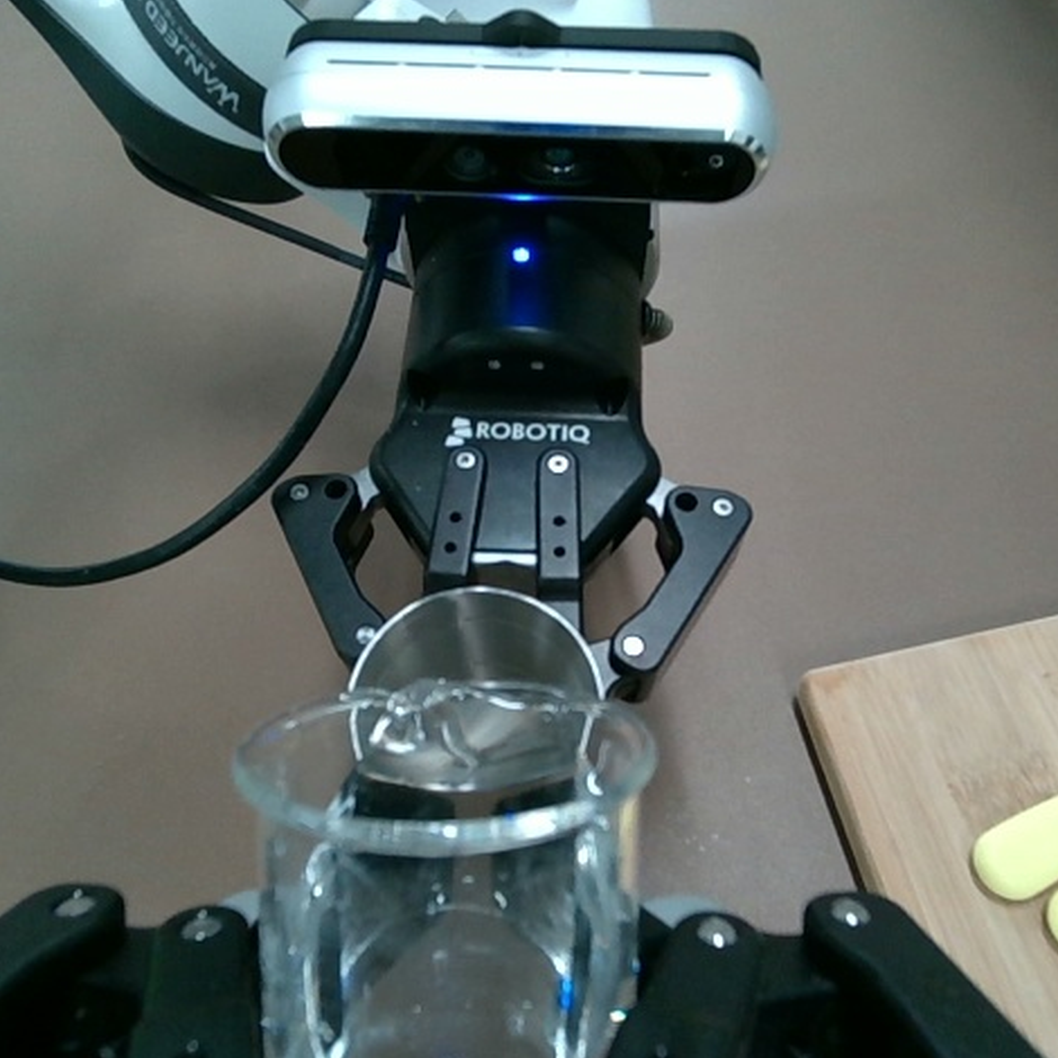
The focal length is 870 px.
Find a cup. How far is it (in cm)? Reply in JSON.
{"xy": [451, 908], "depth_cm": 11.7}
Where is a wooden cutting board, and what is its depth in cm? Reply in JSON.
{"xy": [939, 739], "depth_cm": 30.8}
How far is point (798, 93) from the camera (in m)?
0.56
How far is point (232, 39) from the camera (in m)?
0.27
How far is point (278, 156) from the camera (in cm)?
20.1
